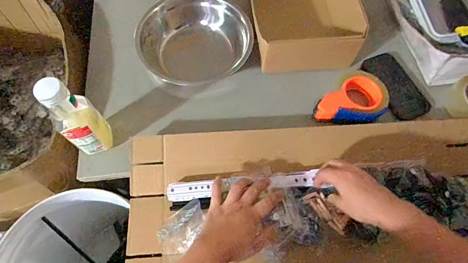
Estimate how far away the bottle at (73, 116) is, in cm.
52.1
